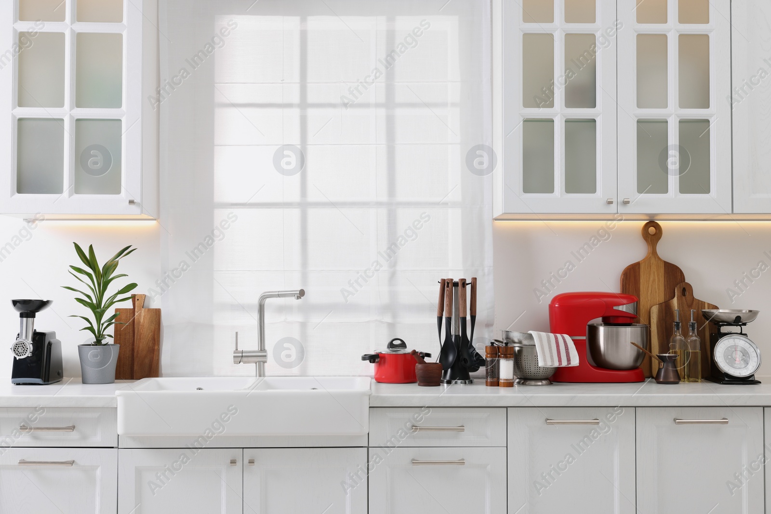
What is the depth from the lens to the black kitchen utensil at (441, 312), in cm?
218.9
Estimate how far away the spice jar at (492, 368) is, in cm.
204.1
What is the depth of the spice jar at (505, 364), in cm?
201.4
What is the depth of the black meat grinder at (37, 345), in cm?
206.8
